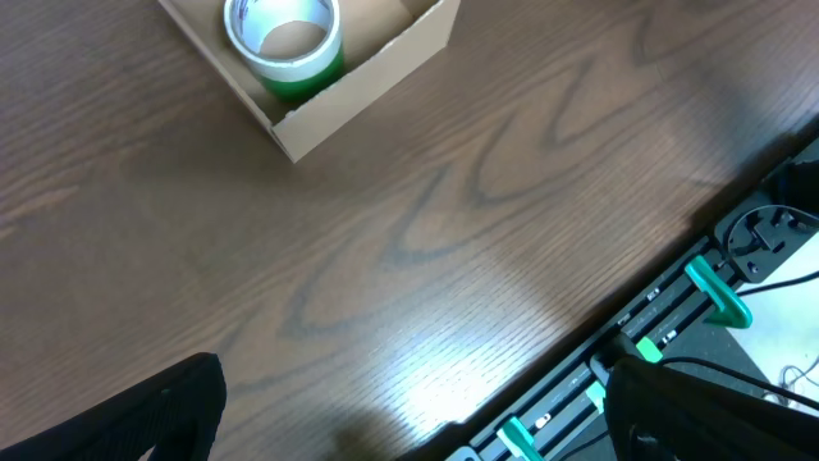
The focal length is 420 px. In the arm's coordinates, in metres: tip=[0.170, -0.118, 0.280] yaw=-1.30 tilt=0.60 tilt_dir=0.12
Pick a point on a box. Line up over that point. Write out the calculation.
Box: pixel (373, 80)
Going straight down, the gripper lands at: (379, 309)
Offset right in the picture ≈ -0.011 m
Offset up in the picture ≈ 0.194 m
Picture right, in the arm's axes = (cos(yaw), sin(yaw)) = (cos(-1.30), sin(-1.30)) = (0.267, -0.964)
Picture up, in the arm's axes = (-sin(yaw), cos(yaw)) = (0.964, 0.267)
Move = offset right × picture right + offset up × picture up = -0.011 × (0.267, -0.964) + 0.194 × (0.964, 0.267) = (0.184, 0.062) m
Target = tip + move = (0.170, -0.118) + (0.184, 0.062) = (0.354, -0.056) m
Length of the move = √(0.184² + 0.062²) = 0.194 m
Lined up before moving (within 0.02 m)? 0.194 ≥ 0.02, so no
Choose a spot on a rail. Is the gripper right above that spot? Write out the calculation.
Rail: pixel (666, 334)
Going straight down, the gripper lands at: (379, 309)
Offset right in the picture ≈ 0.265 m
Offset up in the picture ≈ -0.022 m
Picture right, in the arm's axes = (cos(yaw), sin(yaw)) = (cos(-1.30), sin(-1.30)) = (0.267, -0.964)
Picture up, in the arm's axes = (-sin(yaw), cos(yaw)) = (0.964, 0.267)
Move = offset right × picture right + offset up × picture up = 0.265 × (0.267, -0.964) + (-0.022) × (0.964, 0.267) = (0.050, -0.261) m
Target = tip + move = (0.170, -0.118) + (0.050, -0.261) = (0.220, -0.379) m
Length of the move = √(0.050² + (-0.261)²) = 0.266 m
Lined up (within 0.02 m)? 0.266 ≥ 0.02, so no
